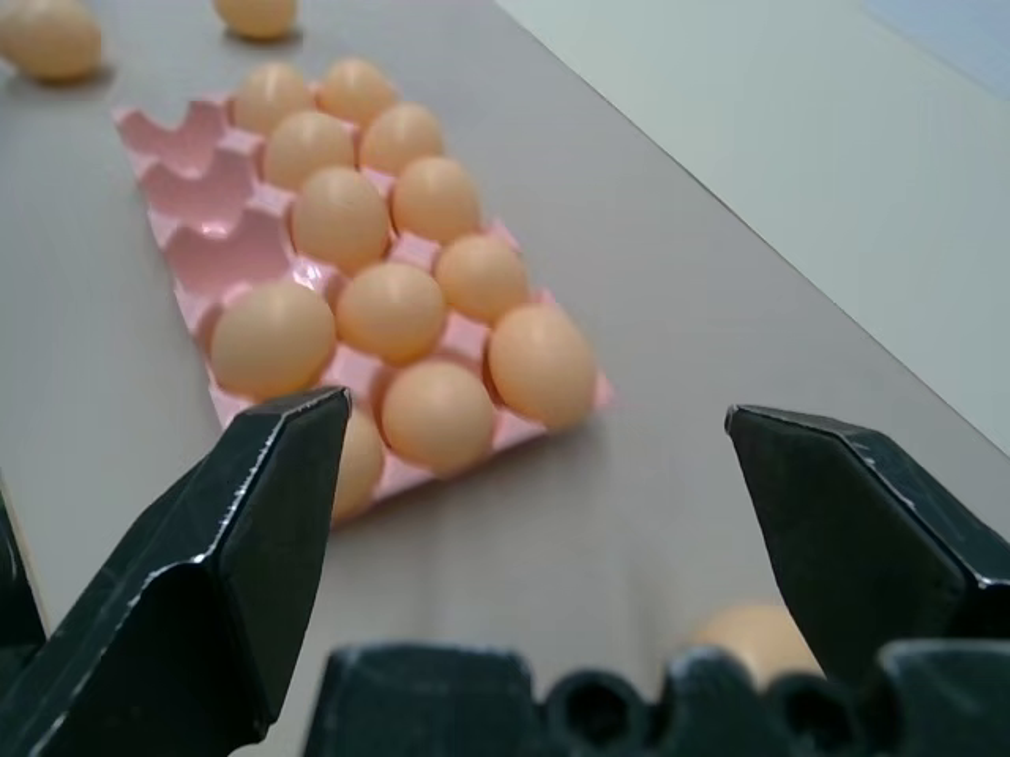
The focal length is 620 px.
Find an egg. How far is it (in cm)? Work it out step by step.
Location: (272, 339)
Endpoints: (211, 355), (333, 324)
Span in the image = √((333 − 211)² + (355 − 324)²) = 126 px
Actual span ≈ 4.4 cm
Distance from the camera = focal length × actual span ÷ span in the image = 620 × 4.4 ÷ 126 = 21.7 cm
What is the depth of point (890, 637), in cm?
6.5
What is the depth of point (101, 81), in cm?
36.3
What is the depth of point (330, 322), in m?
0.225
